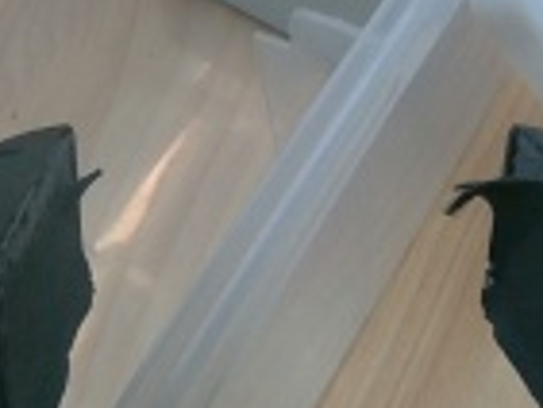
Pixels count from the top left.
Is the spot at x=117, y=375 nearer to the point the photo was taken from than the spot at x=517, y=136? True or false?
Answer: False
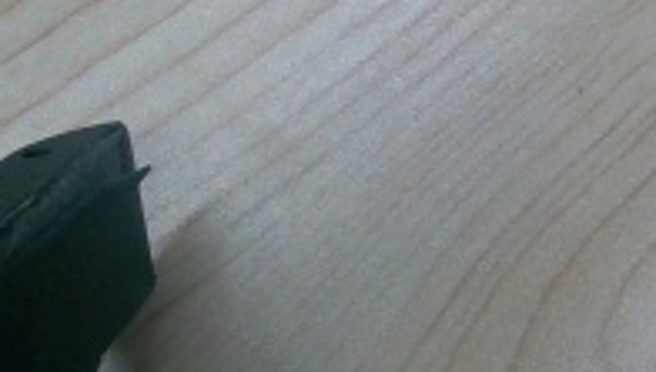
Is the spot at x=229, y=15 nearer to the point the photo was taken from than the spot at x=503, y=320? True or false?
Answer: False
